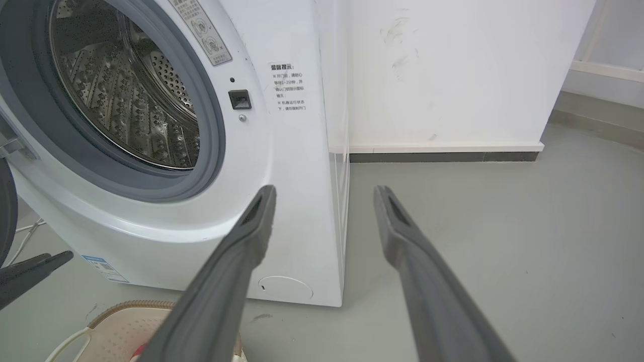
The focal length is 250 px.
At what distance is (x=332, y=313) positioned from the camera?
549mm

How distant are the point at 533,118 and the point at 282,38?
0.928m

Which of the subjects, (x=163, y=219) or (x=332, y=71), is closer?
(x=332, y=71)

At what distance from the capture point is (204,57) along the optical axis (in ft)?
0.858

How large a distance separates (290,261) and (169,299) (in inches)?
15.28

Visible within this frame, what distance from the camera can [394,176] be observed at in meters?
0.912

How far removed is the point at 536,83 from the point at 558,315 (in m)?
0.643

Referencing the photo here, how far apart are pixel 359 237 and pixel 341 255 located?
25.5cm

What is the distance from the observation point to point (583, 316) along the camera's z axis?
1.556 feet

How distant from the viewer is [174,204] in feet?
1.386

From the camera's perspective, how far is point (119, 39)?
0.603m

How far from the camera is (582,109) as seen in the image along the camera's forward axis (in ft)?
3.362

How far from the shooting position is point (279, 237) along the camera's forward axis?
40.3 centimetres

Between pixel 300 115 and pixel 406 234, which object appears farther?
pixel 300 115

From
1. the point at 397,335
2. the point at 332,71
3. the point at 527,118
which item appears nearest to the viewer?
the point at 332,71

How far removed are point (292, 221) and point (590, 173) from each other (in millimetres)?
1064

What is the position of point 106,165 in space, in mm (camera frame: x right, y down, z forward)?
(-380, -23, 429)

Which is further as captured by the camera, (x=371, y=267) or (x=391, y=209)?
(x=371, y=267)

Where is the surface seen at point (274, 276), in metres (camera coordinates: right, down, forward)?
(-0.089, 0.192, 0.485)

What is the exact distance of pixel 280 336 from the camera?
52.3 cm

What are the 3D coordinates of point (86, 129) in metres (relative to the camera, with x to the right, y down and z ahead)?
(-0.428, -0.090, 0.438)

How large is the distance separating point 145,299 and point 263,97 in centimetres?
64.5

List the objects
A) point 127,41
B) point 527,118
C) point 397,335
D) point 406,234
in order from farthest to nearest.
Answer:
1. point 527,118
2. point 127,41
3. point 397,335
4. point 406,234
